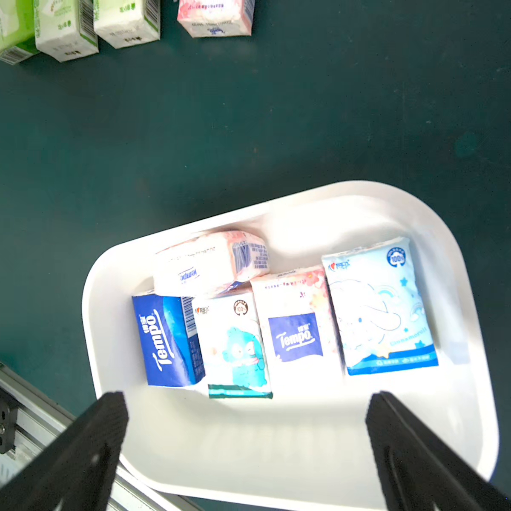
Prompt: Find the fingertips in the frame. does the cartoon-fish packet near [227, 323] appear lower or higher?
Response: In the frame, the cartoon-fish packet near [227, 323] appears higher than the fingertips.

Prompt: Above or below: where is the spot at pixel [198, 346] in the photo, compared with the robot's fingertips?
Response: In the photo, the spot at pixel [198, 346] is above the robot's fingertips.

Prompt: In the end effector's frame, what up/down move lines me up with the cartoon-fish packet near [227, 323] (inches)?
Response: Move the gripper 2.0 inches down.

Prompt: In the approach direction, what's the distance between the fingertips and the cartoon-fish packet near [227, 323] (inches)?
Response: Around 4.2 inches to go.

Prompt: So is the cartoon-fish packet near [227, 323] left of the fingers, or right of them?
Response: The answer is left.

